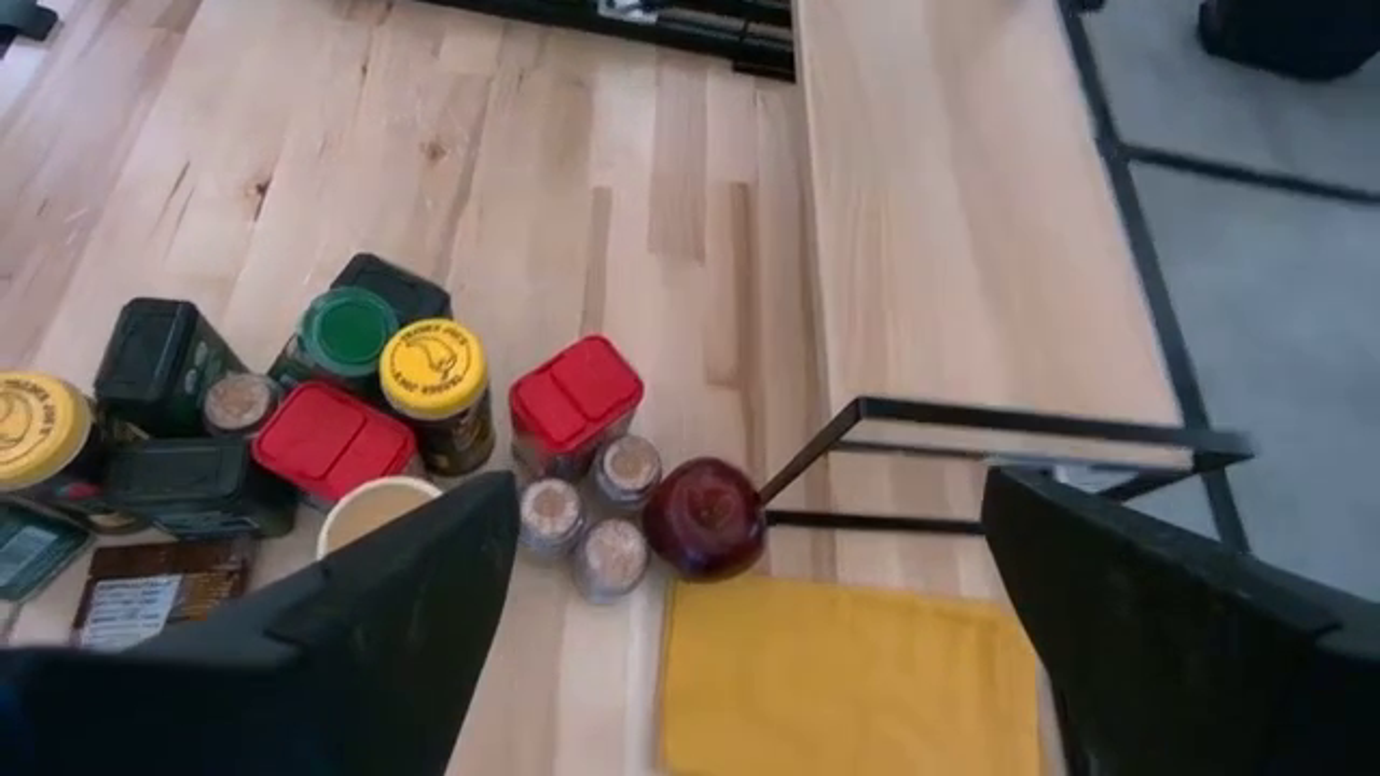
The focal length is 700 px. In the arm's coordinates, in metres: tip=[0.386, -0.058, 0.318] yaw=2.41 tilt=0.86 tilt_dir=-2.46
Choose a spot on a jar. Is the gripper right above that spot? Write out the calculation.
Jar: pixel (434, 373)
Spot straight below the gripper: (596, 685)
Offset right in the image ≈ -0.094 m
Offset up in the image ≈ 0.124 m
Image right, in the arm's axes = (cos(yaw), sin(yaw)) = (cos(2.41), sin(2.41)) = (-0.744, 0.668)
Image up, in the arm's axes = (-sin(yaw), cos(yaw)) = (-0.668, -0.744)
Move = offset right × image right + offset up × image up = -0.094 × (-0.744, 0.668) + 0.124 × (-0.668, -0.744) = (-0.013, -0.155) m
Target = tip + move = (0.386, -0.058) + (-0.013, -0.155) = (0.373, -0.213) m
Length of the move = √((-0.013)² + (-0.155)²) = 0.156 m
Lined up (within 0.02 m)? 0.156 ≥ 0.02, so no
